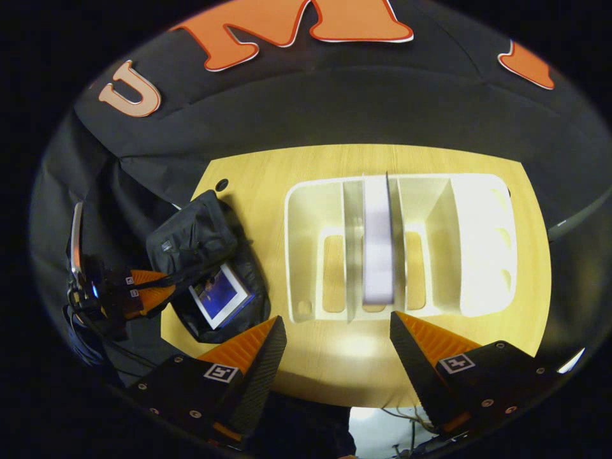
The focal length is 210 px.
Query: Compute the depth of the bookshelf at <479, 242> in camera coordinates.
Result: Around 205mm.
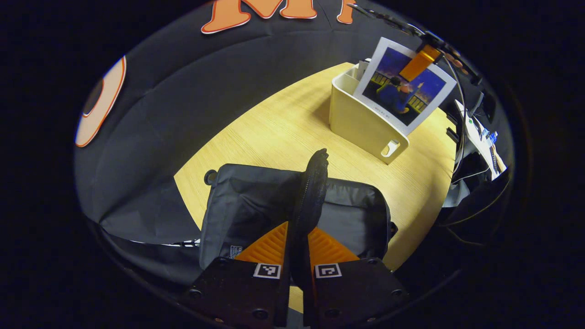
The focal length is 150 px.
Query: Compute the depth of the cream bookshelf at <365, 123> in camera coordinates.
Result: Around 300mm.
